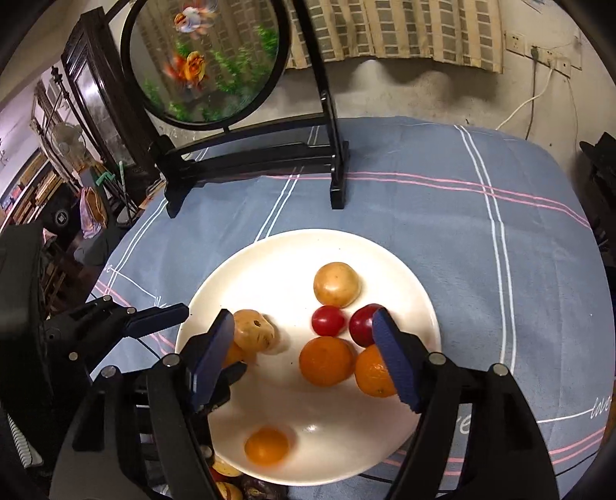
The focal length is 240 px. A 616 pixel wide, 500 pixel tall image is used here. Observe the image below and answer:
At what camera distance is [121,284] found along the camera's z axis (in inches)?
13.32

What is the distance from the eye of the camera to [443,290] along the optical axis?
207 millimetres

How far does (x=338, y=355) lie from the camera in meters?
0.171

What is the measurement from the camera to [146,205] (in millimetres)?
1107

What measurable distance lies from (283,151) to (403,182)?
0.190 metres

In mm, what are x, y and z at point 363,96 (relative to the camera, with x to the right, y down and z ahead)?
(234, -621, 782)

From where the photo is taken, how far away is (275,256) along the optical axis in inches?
10.62

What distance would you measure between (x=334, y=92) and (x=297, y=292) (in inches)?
35.33

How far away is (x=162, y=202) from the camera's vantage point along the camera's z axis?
459 mm

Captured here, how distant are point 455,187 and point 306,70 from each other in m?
0.796

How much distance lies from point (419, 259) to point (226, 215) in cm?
29.0

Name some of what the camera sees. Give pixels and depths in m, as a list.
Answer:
- loose orange [266, 445]: 0.145 m
- blue checked cloth [424, 200]: 0.275 m
- tan fruit [254, 331]: 0.198 m

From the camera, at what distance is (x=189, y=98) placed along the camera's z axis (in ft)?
0.941

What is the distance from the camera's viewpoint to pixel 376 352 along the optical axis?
15.8cm

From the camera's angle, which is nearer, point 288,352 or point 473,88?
point 288,352

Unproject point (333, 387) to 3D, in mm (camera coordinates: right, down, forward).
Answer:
(25, 121, 183)

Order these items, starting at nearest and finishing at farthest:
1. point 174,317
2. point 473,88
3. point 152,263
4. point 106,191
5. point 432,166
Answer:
point 174,317 → point 432,166 → point 152,263 → point 473,88 → point 106,191

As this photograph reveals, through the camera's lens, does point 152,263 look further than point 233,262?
Yes
